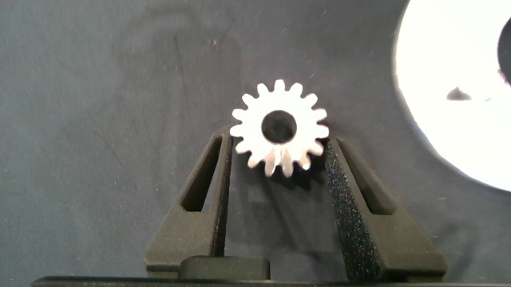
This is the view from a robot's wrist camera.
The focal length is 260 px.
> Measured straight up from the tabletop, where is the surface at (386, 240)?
6.7 cm
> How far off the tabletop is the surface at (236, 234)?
0.0 cm
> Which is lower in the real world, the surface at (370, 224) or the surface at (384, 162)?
the surface at (384, 162)
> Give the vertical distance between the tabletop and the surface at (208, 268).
7.9 cm
